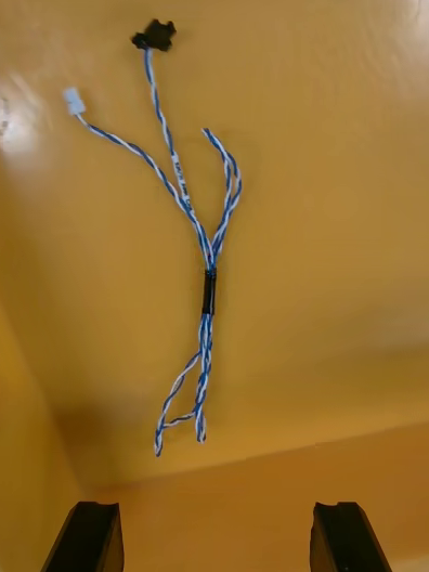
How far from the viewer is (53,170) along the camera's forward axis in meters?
0.168

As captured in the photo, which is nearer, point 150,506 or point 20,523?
point 20,523

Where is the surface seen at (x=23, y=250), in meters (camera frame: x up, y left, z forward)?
(0.014, 0.079, 0.178)

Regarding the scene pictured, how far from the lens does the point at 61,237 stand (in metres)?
0.176

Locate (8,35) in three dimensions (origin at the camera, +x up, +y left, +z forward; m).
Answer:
(0.087, 0.072, 0.153)

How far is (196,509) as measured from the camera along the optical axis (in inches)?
7.79

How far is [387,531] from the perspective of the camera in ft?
0.549

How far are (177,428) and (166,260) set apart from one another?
86 millimetres

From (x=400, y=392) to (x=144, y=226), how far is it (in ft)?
0.474

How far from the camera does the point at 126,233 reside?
0.176 metres

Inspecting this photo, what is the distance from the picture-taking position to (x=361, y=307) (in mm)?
189

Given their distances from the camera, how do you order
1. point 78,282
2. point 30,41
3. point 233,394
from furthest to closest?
point 233,394, point 78,282, point 30,41

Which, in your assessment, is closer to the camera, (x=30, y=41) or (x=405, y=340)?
(x=30, y=41)

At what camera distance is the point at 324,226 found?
17.7cm

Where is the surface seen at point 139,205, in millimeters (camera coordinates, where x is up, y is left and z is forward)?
(32, 30, 173)

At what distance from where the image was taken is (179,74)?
0.158 m

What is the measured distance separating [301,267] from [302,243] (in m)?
0.010

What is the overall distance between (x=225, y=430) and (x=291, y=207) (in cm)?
11.3

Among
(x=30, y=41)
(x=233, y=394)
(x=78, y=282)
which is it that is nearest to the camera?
(x=30, y=41)

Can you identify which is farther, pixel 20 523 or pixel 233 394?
pixel 233 394

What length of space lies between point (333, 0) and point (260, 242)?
0.289 ft

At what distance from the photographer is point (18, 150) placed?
16.5 cm

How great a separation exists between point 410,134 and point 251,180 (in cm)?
6.3
